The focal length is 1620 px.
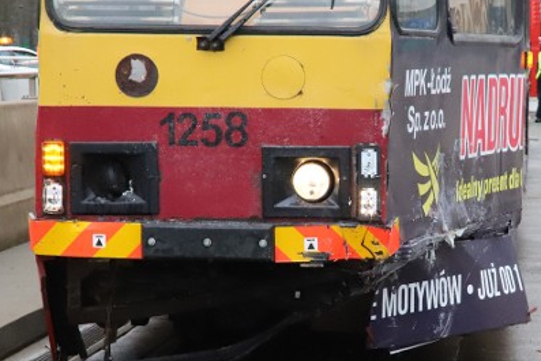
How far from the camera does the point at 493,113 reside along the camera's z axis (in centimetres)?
879

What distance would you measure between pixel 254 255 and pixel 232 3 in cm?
110

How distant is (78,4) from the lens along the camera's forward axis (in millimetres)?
7242

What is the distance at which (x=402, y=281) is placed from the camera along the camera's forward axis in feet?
25.6

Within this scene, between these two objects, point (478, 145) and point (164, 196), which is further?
point (478, 145)

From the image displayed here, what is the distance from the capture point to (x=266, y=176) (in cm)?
700

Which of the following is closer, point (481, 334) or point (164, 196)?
point (164, 196)

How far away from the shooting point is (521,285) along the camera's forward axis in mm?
8769

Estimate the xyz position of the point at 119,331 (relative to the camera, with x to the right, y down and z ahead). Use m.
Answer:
(-0.91, 0.92, 9.88)

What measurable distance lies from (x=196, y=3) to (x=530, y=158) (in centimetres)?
1758

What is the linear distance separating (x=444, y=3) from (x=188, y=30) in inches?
51.6

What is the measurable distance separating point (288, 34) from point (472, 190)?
1.83 m

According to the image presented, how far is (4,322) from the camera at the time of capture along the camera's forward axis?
9.35 metres

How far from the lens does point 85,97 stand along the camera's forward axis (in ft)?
23.4

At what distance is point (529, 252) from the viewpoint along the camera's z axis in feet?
42.9

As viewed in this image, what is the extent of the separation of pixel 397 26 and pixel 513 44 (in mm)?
2240

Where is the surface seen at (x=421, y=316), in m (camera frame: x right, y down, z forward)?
(0.74, 0.67, 7.92)

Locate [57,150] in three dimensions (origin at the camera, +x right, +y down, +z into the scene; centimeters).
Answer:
(-92, -13, 714)

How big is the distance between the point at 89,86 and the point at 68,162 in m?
0.34

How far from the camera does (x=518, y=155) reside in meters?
9.58
